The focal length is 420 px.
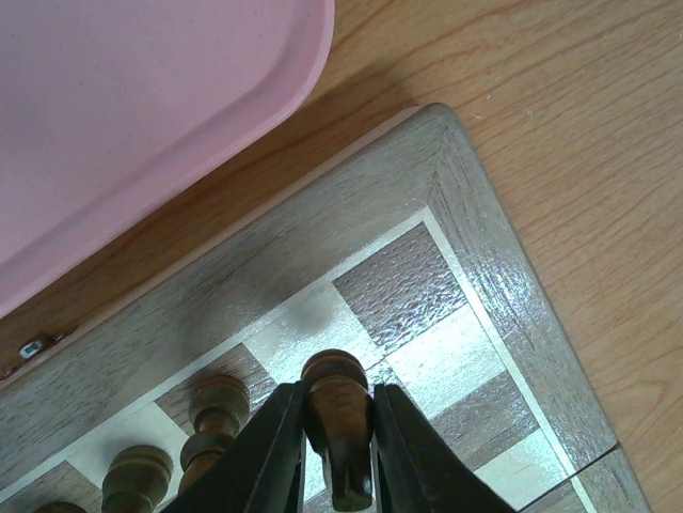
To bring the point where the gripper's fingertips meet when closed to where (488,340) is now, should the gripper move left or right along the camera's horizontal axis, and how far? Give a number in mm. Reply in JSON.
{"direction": "right", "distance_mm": 47}

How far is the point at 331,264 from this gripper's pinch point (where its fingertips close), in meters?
0.04

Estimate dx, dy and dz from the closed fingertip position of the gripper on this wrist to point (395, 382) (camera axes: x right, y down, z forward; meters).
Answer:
(0.017, 0.004, 0.035)

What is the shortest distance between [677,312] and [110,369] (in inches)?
8.46

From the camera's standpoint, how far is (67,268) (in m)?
0.11

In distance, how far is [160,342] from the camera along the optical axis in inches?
4.47

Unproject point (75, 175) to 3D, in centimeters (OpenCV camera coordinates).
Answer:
(-7.5, -2.4, 11.8)

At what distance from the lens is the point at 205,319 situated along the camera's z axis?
0.374 ft

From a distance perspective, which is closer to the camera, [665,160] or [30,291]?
[30,291]

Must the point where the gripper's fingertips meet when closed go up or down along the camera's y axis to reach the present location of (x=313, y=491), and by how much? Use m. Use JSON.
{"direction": "down", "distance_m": 0.042}

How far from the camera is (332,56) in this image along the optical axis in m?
0.12

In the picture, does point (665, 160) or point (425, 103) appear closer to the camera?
point (425, 103)

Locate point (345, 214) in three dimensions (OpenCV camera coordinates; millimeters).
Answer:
(2, -12, 113)

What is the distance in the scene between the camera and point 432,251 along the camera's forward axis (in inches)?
4.72

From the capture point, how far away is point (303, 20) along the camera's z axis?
115 mm

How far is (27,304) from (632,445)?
0.25m

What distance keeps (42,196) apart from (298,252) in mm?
76

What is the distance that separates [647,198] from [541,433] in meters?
0.10

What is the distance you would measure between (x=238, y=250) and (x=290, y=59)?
56 millimetres

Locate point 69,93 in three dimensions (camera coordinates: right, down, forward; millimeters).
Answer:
(-73, -45, 113)

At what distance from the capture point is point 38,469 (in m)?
0.12

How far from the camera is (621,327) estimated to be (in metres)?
0.17

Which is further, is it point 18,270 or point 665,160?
point 665,160

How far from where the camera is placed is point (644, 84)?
5.64 inches

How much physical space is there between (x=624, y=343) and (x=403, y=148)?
138mm
